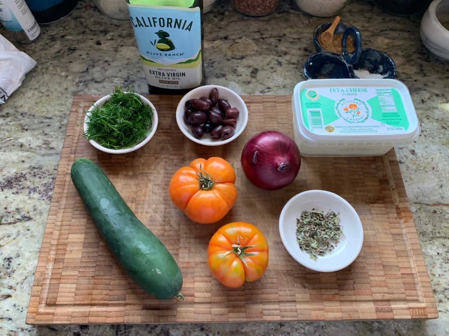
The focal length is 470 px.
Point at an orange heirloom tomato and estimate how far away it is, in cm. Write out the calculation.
Location: (204, 189)
Endpoints: (173, 203), (235, 176)
Size in the image = sqrt((235 - 173)^2 + (203 - 176)^2) = 68 px
Physical size ≈ 7.7 cm
Distance = focal length * physical size / size in the image = 470 * 7.7 / 68 = 53.2 cm
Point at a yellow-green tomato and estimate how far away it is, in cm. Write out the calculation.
Location: (237, 254)
Endpoints: (225, 285), (249, 223)
Size in the image = sqrt((249 - 225)^2 + (285 - 223)^2) = 66 px
Physical size ≈ 7.2 cm
Distance = focal length * physical size / size in the image = 470 * 7.2 / 66 = 51.3 cm
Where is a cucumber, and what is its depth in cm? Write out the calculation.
Location: (126, 232)
Endpoints: (74, 162), (178, 297)
Size in the image = sqrt((178 - 74)^2 + (297 - 162)^2) = 170 px
Physical size ≈ 19.1 cm
Distance = focal length * physical size / size in the image = 470 * 19.1 / 170 = 52.8 cm
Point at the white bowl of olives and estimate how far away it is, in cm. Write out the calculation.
Location: (212, 115)
Endpoints: (176, 114), (247, 116)
Size in the image = sqrt((247 - 176)^2 + (116 - 114)^2) = 71 px
Physical size ≈ 9.2 cm
Distance = focal length * physical size / size in the image = 470 * 9.2 / 71 = 60.9 cm
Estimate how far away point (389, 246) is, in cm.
56.6
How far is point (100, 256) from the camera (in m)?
0.553
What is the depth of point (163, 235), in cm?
56.6
